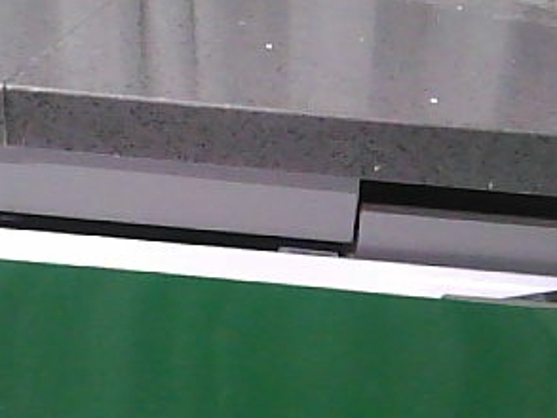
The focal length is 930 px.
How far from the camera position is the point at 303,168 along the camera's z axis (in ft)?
1.880

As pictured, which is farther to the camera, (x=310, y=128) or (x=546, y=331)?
(x=310, y=128)

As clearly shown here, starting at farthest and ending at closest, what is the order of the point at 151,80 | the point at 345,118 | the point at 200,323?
the point at 151,80, the point at 345,118, the point at 200,323

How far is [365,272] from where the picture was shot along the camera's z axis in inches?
23.10

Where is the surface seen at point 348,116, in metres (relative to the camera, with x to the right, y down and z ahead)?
(0.042, -0.054, 0.561)

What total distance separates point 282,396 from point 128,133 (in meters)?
0.280

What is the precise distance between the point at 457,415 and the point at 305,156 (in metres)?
0.267

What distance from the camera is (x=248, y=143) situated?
568 millimetres

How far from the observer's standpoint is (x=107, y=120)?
1.860 feet

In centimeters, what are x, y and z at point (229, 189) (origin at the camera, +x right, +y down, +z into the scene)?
(-3.1, -1.3, 59.3)

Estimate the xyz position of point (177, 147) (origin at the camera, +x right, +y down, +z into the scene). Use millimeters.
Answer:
(-61, -38, 571)

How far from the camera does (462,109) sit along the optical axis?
59.0 centimetres

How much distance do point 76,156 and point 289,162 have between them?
0.443ft

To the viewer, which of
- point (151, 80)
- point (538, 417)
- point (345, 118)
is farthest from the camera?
point (151, 80)

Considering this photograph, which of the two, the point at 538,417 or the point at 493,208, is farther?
the point at 493,208

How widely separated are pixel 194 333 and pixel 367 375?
0.229ft

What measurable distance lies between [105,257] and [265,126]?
12.8 cm

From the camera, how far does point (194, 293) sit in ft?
1.291

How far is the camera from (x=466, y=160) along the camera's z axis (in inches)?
22.20

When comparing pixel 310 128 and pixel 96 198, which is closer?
pixel 310 128

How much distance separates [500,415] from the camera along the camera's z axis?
0.330m

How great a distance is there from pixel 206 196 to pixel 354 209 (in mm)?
95

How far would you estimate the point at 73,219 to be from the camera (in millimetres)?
610
